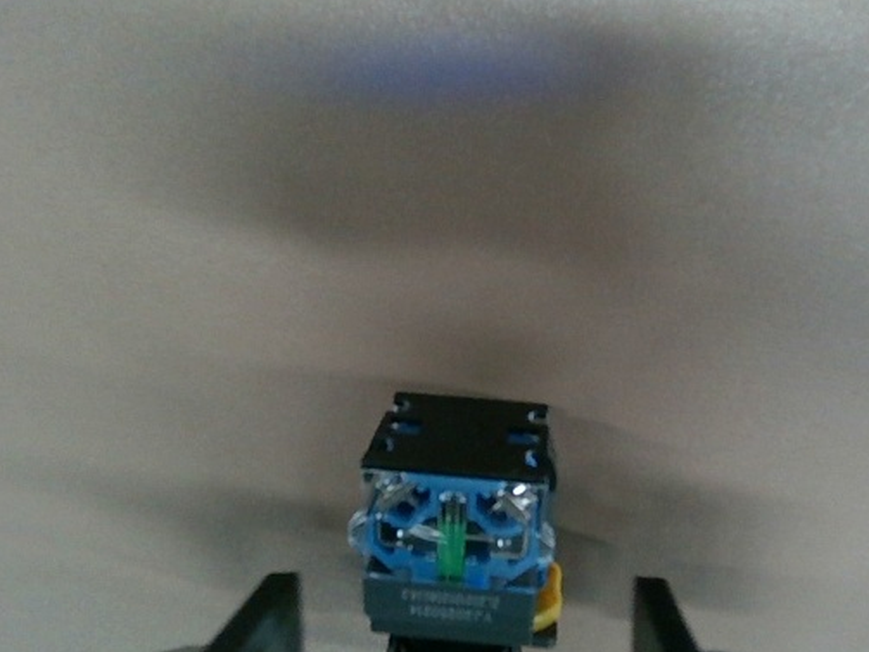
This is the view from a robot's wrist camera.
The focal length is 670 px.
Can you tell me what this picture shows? A small block-shaped device with black, blue, green and yellow parts sits on a plain pale surface, with two dark gripper tips at the bottom edge.
TCP to the point near <456, 573>, side/vertical/depth components in cm? 0.0 cm to the left, 2.5 cm up, 3.9 cm back
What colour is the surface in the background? Greyish beige
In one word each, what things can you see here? Device, gripper, surface, shadows
